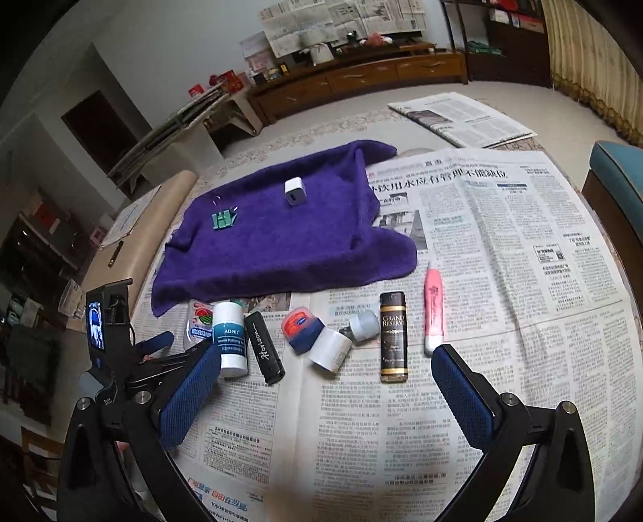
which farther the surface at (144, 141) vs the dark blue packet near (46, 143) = Dark blue packet not found.
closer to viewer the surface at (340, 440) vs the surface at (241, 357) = surface at (340, 440)
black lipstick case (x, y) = (264, 347)
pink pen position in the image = (433, 311)
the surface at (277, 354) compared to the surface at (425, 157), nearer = surface at (277, 354)
